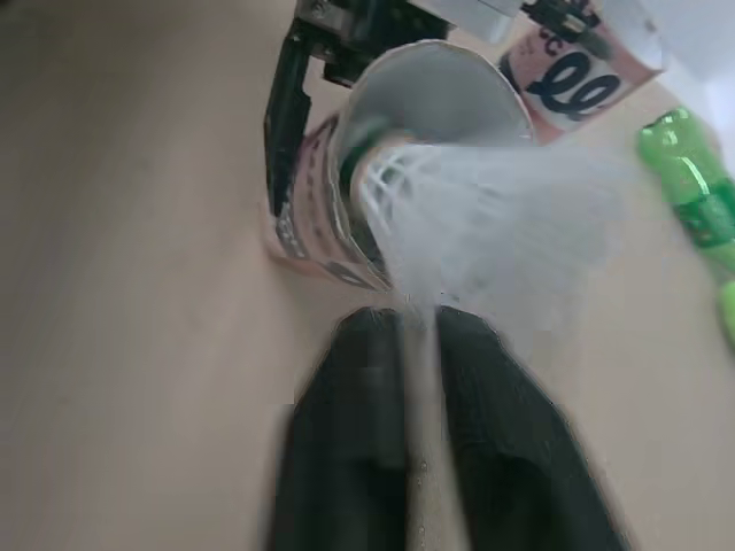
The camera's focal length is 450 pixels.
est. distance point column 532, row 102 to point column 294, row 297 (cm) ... 17.2
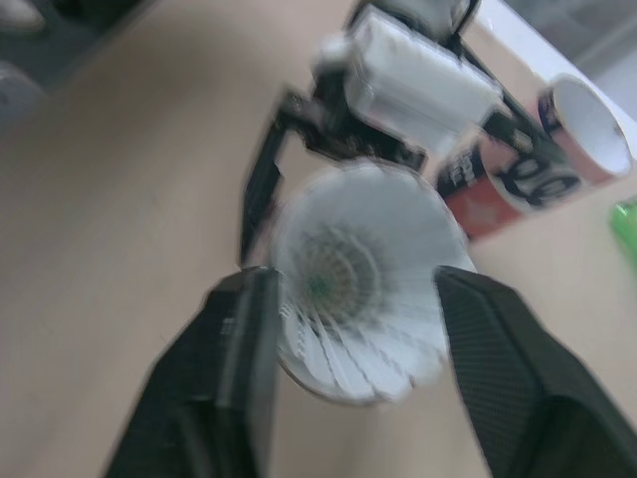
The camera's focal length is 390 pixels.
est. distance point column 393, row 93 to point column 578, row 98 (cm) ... 17.4
